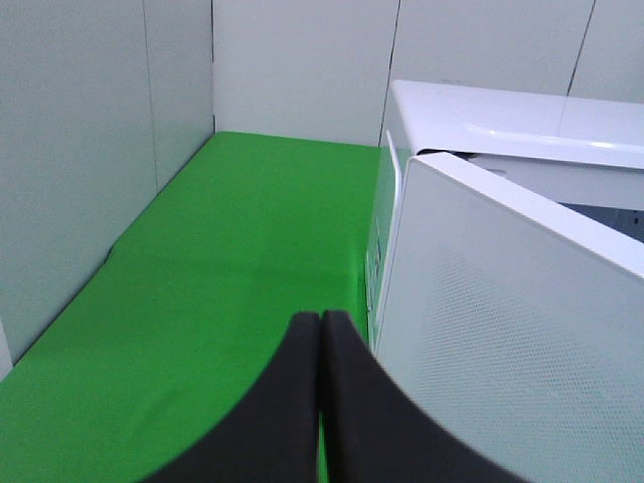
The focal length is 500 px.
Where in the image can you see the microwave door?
(504, 332)

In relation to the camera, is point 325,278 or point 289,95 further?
point 289,95

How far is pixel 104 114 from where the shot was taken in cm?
60.2

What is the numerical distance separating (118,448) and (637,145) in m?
0.480

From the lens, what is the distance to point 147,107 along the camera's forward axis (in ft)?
2.368

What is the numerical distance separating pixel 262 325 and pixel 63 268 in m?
0.229

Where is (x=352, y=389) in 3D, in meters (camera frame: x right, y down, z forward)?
(0.005, 0.028, 0.083)

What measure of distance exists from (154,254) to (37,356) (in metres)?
0.213

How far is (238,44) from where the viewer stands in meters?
0.972

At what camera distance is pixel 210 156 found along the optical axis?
3.464 feet

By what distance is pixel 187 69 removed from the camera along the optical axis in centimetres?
86.8

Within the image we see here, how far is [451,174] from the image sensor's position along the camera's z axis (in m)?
0.289

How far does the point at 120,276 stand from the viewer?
64.9 cm

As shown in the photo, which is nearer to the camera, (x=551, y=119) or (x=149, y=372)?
(x=551, y=119)

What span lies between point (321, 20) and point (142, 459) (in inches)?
30.86

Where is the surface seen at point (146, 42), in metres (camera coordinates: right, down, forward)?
(-0.241, -0.245, 0.695)

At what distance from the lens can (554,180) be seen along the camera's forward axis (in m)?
0.379

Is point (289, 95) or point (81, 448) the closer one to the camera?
point (81, 448)
